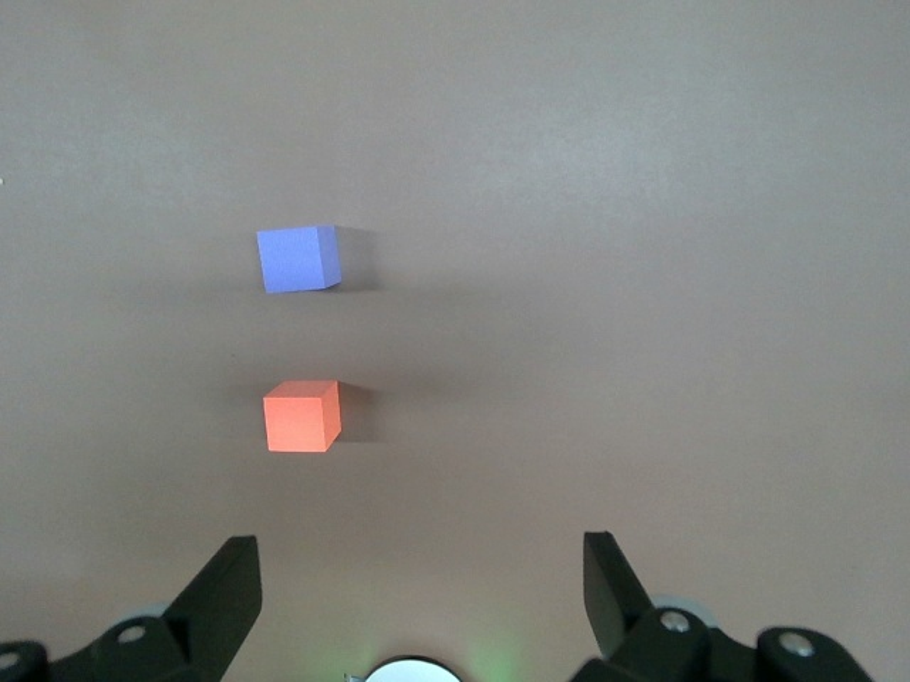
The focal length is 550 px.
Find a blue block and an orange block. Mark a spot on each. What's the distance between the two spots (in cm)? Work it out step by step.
Blue block: pixel (299, 256), depth ~ 53.1 cm
Orange block: pixel (302, 408), depth ~ 56.9 cm
Gap in the image plane ~ 15.2 cm
Depth gap = 56.9 - 53.1 = 3.8 cm
Straight-line distance = sqrt(gap in the image plane**2 + depth gap**2) = sqrt(15.2**2 + 3.8**2) = 15.7 cm
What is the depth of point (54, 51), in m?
0.562
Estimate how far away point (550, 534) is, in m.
0.650
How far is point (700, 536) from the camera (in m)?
0.636
